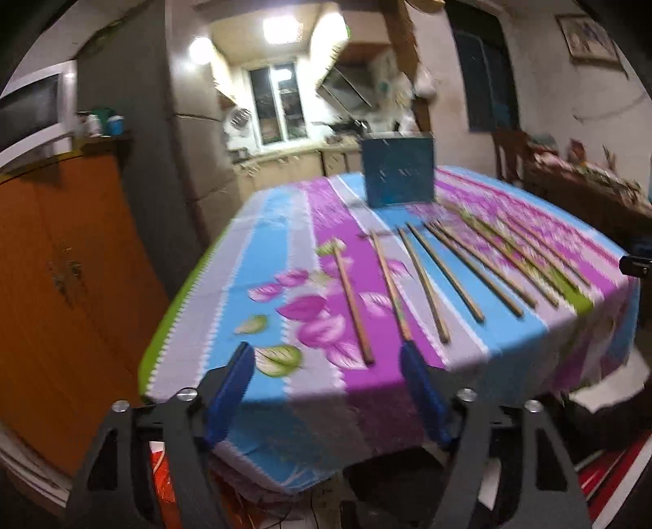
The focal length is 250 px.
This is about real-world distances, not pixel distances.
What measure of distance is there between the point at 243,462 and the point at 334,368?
0.499 feet

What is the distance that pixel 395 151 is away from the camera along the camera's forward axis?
406mm

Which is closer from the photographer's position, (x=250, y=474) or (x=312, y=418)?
(x=312, y=418)

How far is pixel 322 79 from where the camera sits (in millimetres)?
2239

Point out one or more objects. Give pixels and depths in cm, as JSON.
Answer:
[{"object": "flowered striped tablecloth", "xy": [261, 261], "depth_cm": 35.4}, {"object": "blue slotted utensil holder", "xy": [398, 171], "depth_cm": 42.6}]

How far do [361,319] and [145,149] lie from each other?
3.298 feet

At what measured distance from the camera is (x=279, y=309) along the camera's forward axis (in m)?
0.25

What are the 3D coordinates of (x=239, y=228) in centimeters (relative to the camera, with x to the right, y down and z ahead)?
(-18.0, -10.2, 50.1)

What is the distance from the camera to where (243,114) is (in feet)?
9.41

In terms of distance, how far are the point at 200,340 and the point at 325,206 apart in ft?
1.30

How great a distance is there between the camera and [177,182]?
2.551 feet

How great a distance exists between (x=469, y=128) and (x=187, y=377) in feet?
6.97

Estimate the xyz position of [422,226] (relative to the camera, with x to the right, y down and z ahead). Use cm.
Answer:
(15.6, -8.2, 37.5)

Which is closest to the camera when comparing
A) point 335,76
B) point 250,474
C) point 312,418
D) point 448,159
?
point 312,418

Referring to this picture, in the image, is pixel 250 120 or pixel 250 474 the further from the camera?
pixel 250 120

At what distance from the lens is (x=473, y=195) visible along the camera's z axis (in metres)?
0.49

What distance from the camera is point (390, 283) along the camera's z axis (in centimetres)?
25.5

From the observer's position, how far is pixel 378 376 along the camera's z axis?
16.9 centimetres
